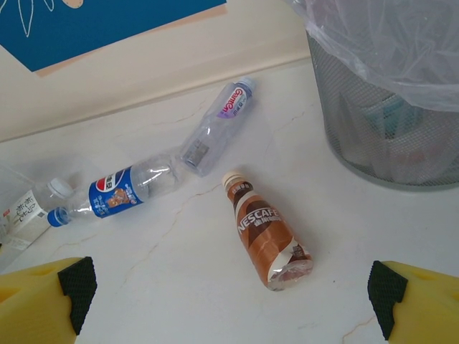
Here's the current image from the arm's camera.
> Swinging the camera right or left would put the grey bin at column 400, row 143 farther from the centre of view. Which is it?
left
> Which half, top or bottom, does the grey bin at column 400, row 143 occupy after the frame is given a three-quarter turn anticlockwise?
bottom
